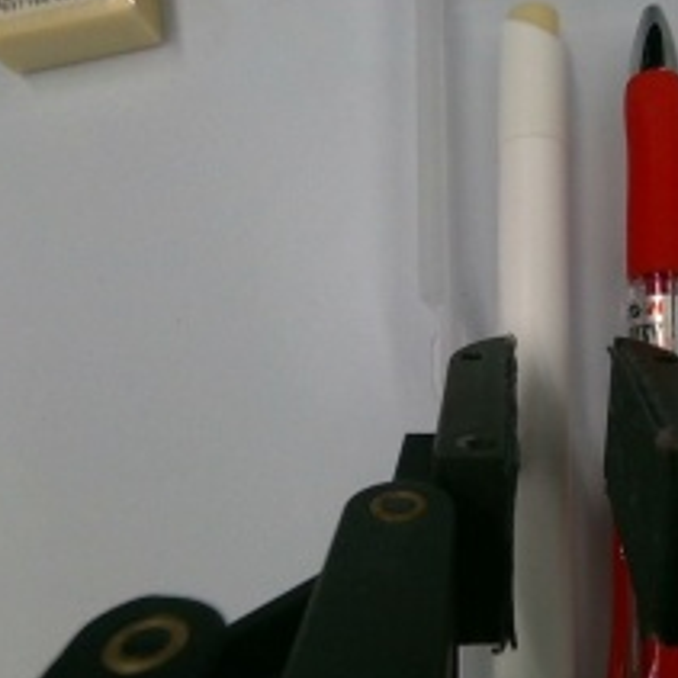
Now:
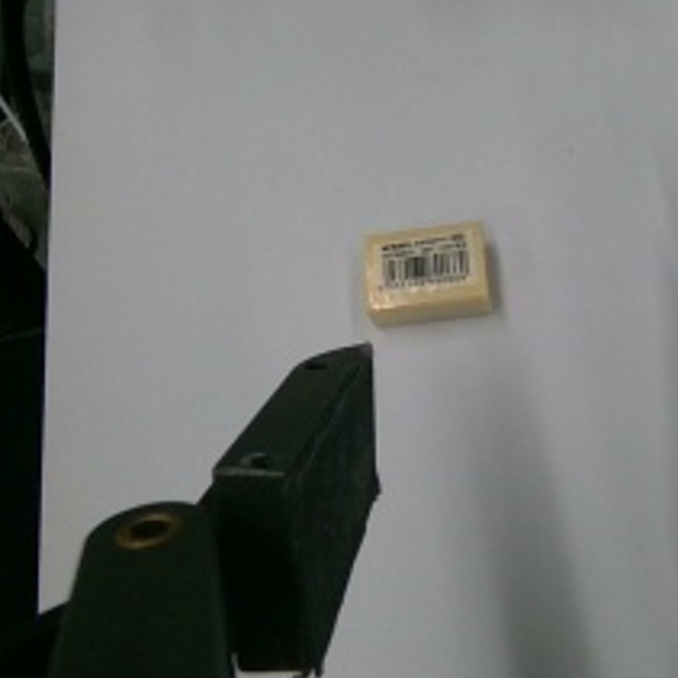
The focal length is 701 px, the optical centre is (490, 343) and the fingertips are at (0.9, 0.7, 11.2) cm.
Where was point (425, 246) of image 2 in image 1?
out of view
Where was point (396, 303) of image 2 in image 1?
[14, 31]
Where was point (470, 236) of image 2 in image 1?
out of view
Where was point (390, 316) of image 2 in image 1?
[24, 56]
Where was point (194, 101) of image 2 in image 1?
out of view
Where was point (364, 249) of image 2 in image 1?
out of view
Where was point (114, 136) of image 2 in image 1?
out of view
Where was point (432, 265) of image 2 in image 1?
out of view
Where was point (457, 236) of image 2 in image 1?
out of view
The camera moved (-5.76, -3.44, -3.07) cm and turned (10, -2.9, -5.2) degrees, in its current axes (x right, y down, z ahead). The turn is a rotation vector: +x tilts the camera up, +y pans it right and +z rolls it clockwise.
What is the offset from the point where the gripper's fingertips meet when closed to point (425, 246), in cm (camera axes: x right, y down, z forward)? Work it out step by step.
In image 1: out of view, so can't triangulate
Depth ≈ 18.6 cm
Right of the camera = (x − centre x) × depth ÷ focal length = (425 − 490) × 18.6 ÷ 701 = -1.7 cm
Down from the camera = (y − centre y) × depth ÷ focal length = (246 − 343) × 18.6 ÷ 701 = -2.6 cm
Offset = (right, down, depth) − fingertips = (-1.7, -2.6, 18.6) − (0.9, 0.7, 11.2) = (-2.6, -3.3, 7.4) cm
Is that point where the fingertips would close? no
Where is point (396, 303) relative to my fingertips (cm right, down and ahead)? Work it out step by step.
In image 1: (14, 31)
Lens distortion: small
With the camera's turn undone = (14, 31) rotated by (-10, 2.9, 5.2) degrees = (113, 140)
Disparity in x = 113 − 396 = -283 px
Pixels from centre = 113 − 490 = -377 px
Depth = (focal length × move right − pixels from centre × move ahead) ÷ disparity = (701 × (-5.76) − (-377) × (-3.07)) ÷ (-283) = (-4037.76 − 1157.39) ÷ (-283) = -5195.15 ÷ (-283) = 18.4 cm
Right of the camera = (x − centre x) × depth ÷ focal length = (396 − 490) × 18.4 ÷ 701 = -2.5 cm
Down from the camera = (y − centre y) × depth ÷ focal length = (303 − 343) × 18.4 ÷ 701 = -1.0 cm
Offset = (right, down, depth) − fingertips = (-2.5, -1.0, 18.4) − (0.9, 0.7, 11.2) = (-3.4, -1.7, 7.2) cm
Is that point where the fingertips would close? no
